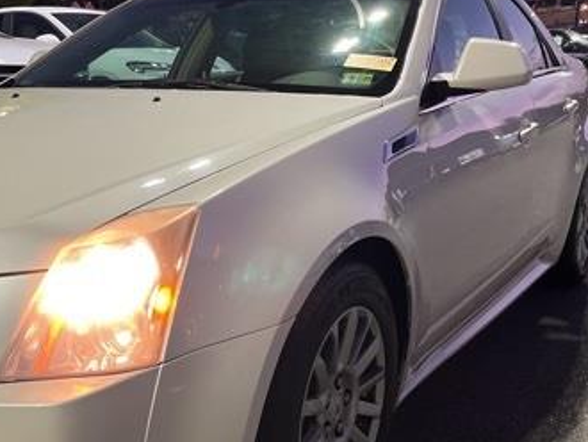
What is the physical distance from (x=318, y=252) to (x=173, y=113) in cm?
81

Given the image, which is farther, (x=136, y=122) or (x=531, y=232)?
(x=531, y=232)

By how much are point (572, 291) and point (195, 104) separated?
3080 mm

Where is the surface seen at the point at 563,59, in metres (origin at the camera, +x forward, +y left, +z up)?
(5.25, -1.40, 0.84)

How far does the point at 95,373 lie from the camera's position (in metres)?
1.85

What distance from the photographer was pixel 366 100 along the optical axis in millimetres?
2942

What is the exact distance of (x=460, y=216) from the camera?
3238 mm

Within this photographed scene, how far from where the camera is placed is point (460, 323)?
349 centimetres

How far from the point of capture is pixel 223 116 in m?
2.76

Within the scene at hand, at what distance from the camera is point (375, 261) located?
269cm

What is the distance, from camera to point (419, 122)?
9.91 ft

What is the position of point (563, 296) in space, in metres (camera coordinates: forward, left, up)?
(5.22, -1.42, -0.41)

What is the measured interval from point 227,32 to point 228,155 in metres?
1.39

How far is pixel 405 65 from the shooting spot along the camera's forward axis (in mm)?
3141

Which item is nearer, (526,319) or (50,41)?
(526,319)

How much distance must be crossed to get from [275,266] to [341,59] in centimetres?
126

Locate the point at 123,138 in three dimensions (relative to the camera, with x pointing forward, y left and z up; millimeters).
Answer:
(2584, 463, 226)

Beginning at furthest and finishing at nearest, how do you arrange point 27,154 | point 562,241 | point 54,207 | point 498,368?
point 562,241, point 498,368, point 27,154, point 54,207

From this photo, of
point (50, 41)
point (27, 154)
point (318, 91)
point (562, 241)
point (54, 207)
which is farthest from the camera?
point (50, 41)

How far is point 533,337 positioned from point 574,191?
2.83ft

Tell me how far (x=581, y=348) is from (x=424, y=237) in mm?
1745

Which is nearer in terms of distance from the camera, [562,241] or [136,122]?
[136,122]

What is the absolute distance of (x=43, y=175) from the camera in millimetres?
2267
